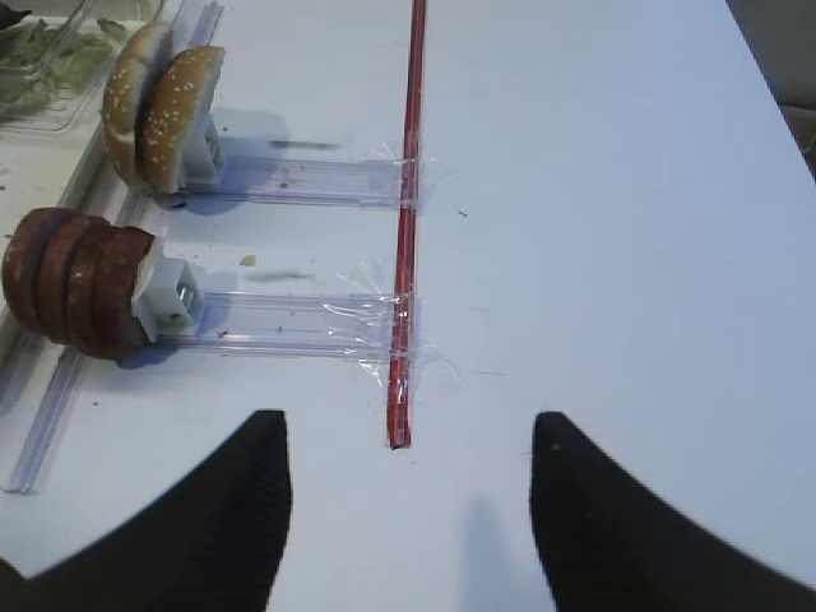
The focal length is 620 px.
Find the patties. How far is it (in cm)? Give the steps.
Location: (74, 281)
Opposite edges: (64, 345), (100, 217)
Apparent size = √((100 − 64)² + (345 − 217)²) = 133 px
True size ≈ 6.3 cm
Distance = focal length × true size / apparent size = 620 × 6.3 / 133 = 29.4 cm
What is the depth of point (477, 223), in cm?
38.3
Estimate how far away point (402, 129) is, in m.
0.432
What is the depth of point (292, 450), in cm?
29.5
